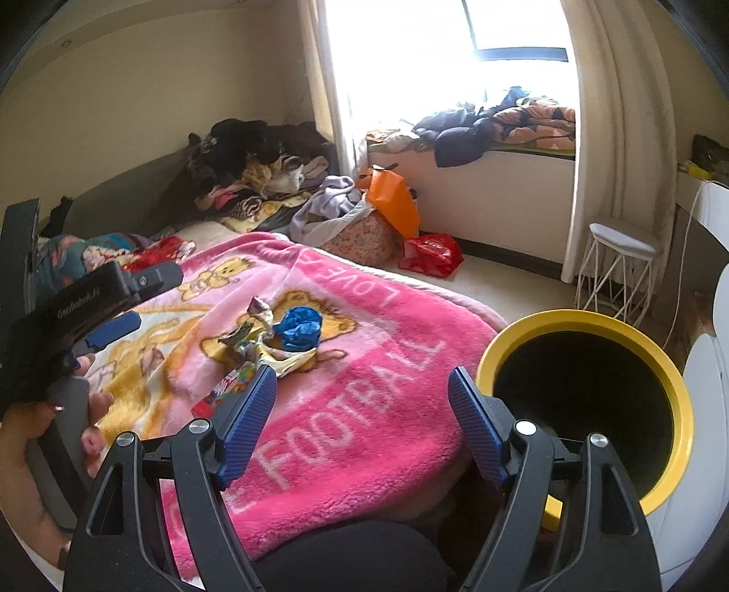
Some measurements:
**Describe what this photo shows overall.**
A gripper is held in a cluttered bedroom, facing a bed with a bright fleecy blanket and some crumpled items on it. Clothes are heaped at the far side of the bed and on the window ledge. A round container stands open at the right, near a stool and a pale curtain.

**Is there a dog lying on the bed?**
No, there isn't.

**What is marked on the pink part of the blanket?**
It has pale lettering that includes the word FOOTBALL.

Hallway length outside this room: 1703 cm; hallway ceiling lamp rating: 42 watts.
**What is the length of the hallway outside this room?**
The hallway is 1703 cm long.

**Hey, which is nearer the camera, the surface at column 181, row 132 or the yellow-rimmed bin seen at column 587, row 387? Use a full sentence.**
Out of the surface at column 181, row 132 and the yellow-rimmed bin seen at column 587, row 387, closest to the camera is the yellow-rimmed bin seen at column 587, row 387.

